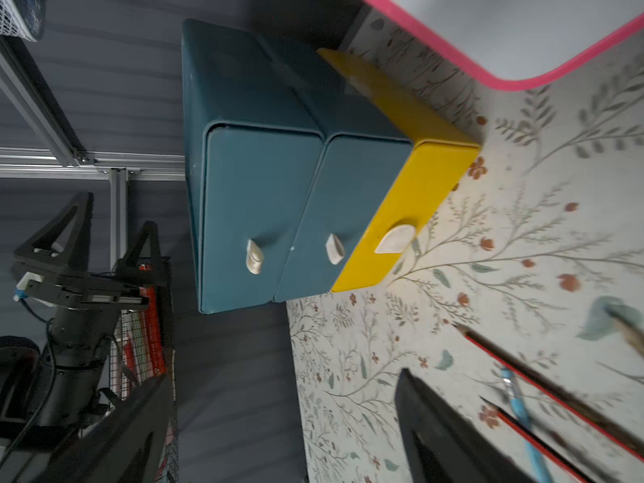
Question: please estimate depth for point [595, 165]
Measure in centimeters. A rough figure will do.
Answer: 19 cm

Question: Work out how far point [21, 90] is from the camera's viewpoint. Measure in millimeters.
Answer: 332 mm

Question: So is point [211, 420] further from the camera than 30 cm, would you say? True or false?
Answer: true

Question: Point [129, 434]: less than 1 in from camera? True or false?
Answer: false

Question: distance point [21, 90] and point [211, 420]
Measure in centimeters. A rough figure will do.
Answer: 66 cm

